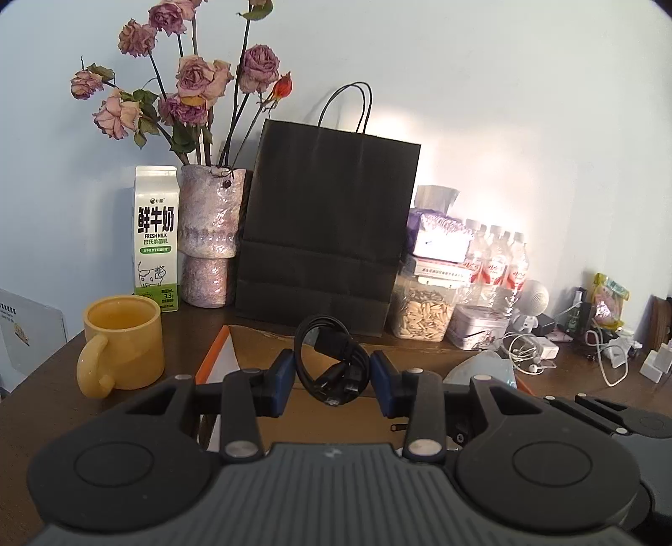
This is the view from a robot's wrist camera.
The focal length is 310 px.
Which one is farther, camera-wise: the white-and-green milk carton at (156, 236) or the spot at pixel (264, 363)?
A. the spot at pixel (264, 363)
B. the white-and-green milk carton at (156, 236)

B. the white-and-green milk carton at (156, 236)

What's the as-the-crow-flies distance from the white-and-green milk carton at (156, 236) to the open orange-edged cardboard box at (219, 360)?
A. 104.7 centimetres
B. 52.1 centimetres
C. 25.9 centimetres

C. 25.9 centimetres

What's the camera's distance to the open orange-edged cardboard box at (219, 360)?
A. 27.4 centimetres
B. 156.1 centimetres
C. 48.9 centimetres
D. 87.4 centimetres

A. 27.4 centimetres

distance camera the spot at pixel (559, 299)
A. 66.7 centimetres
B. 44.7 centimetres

A. 66.7 centimetres

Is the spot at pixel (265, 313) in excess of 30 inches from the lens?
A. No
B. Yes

A. No

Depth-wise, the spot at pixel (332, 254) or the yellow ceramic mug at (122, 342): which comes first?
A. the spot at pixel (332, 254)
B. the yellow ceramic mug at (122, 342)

B. the yellow ceramic mug at (122, 342)

